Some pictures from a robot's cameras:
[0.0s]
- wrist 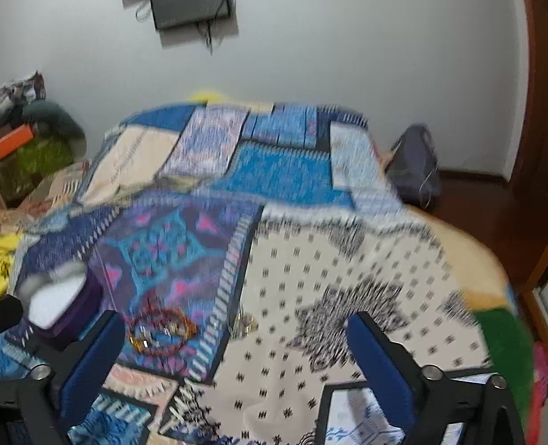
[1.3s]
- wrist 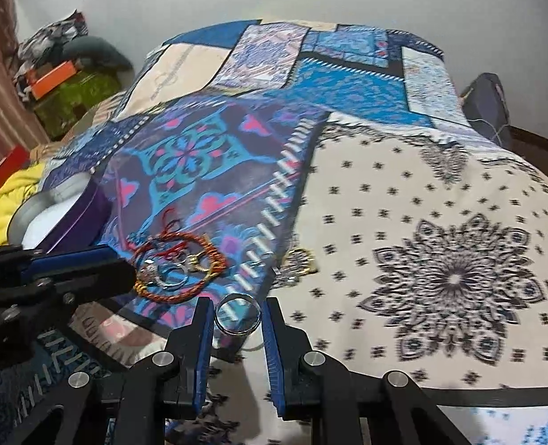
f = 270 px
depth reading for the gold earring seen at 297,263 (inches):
6.7
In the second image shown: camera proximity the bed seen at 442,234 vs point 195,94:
bed seen at 442,234
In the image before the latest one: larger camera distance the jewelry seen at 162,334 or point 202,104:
point 202,104
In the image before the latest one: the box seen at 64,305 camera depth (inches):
8.1
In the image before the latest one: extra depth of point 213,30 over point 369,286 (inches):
35.6
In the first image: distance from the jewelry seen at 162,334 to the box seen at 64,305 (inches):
4.2
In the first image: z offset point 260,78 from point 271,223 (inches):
38.8
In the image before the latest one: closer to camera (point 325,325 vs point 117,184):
point 325,325
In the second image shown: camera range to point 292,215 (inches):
7.3
